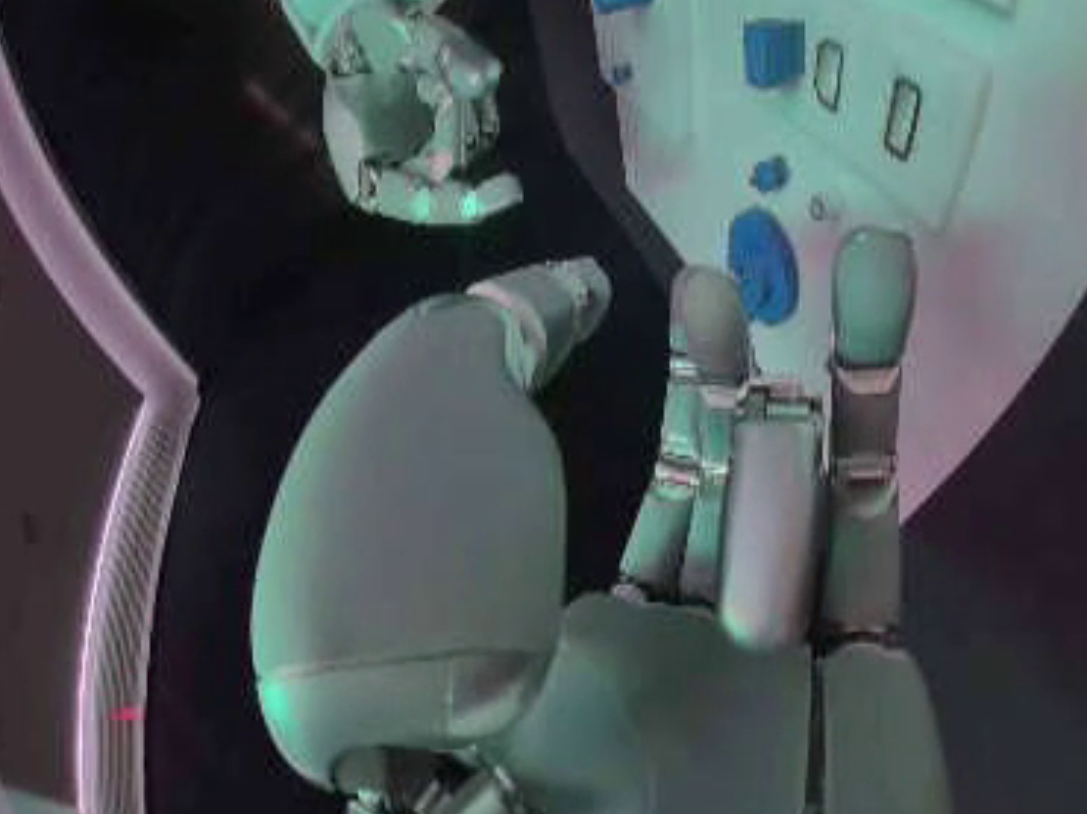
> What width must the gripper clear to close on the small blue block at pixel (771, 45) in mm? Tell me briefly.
Approximately 22 mm.
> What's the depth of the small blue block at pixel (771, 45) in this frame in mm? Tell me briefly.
The camera is 128 mm from the small blue block at pixel (771, 45).
